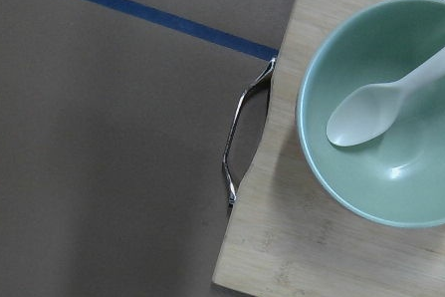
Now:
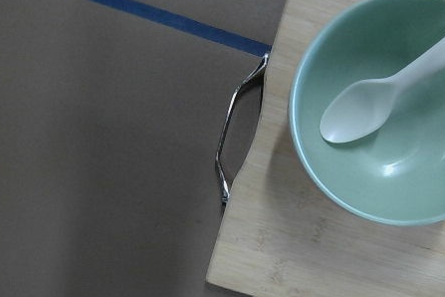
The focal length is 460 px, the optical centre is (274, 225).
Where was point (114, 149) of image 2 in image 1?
[123, 151]
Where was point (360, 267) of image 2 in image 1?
[365, 269]
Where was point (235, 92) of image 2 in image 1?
[242, 95]
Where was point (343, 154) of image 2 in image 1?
[349, 157]
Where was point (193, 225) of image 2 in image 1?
[200, 227]
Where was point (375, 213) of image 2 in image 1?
[381, 216]
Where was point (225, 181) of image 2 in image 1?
[232, 183]
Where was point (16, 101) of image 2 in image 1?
[25, 102]
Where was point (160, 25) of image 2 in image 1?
[169, 29]
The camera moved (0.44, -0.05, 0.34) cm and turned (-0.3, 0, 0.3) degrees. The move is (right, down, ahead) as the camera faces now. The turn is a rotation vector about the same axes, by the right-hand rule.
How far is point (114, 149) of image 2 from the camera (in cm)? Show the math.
Match in image 1: (123, 151)
Lens distortion: small
Without the rotation = (123, 151) rotated by (0.3, 0, -0.3) degrees = (122, 149)
Disparity in x = 122 - 114 = 8 px, too small to triangulate
Estimated depth ~ 34.4 cm
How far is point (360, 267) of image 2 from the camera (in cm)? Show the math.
Match in image 1: (365, 269)
Lens distortion: small
Without the rotation = (365, 269) rotated by (0.3, 0, -0.3) degrees = (365, 266)
Disparity in x = 365 - 360 = 5 px, too small to triangulate
Estimated depth ~ 34.9 cm
